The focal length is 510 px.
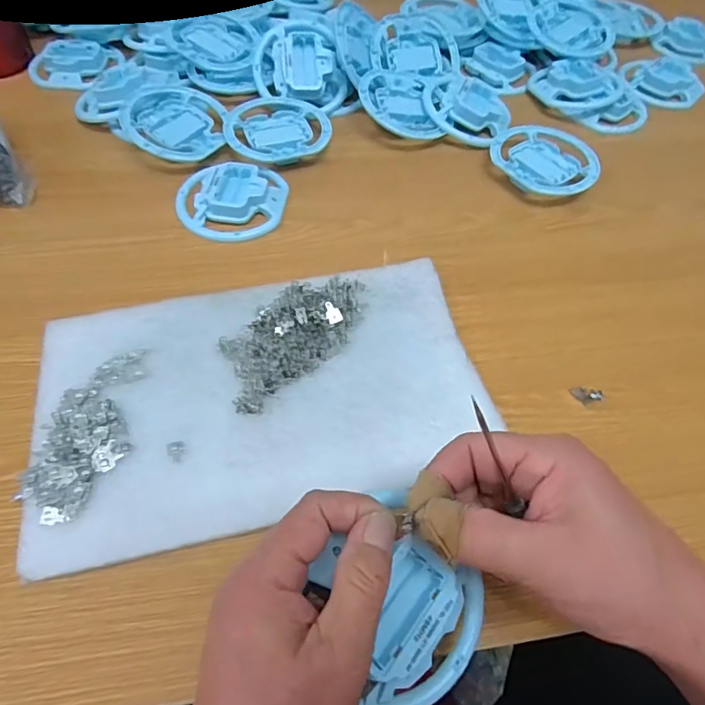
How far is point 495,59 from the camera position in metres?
0.629

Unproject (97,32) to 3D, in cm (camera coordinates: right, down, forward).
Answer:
(-31.2, -39.2, 62.0)

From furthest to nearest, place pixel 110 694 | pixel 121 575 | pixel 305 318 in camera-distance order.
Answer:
pixel 305 318 → pixel 121 575 → pixel 110 694

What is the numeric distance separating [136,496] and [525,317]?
31.9 cm

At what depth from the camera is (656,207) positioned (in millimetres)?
504

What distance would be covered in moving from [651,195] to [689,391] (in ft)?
0.749

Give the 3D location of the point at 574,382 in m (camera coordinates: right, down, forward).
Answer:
(0.170, 0.023, 0.389)

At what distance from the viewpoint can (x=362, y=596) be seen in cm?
20.6

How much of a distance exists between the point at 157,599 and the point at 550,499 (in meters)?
0.226

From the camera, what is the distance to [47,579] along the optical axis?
0.289m

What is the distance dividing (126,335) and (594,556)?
0.335 metres

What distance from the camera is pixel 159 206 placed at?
485 mm

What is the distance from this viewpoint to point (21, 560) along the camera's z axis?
11.49 inches

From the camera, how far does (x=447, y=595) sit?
243 millimetres

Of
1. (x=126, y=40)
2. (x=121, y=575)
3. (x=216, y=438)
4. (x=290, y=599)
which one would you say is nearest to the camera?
(x=290, y=599)

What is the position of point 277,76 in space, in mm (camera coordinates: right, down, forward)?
(-82, -300, 549)

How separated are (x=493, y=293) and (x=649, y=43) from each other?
557mm

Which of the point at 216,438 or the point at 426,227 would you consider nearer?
the point at 216,438

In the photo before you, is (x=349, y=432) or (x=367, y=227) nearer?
(x=349, y=432)

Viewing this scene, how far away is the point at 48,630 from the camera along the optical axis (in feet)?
0.923

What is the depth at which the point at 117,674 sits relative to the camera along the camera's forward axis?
274 mm

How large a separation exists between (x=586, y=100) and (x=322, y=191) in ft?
1.109

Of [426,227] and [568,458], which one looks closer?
[568,458]
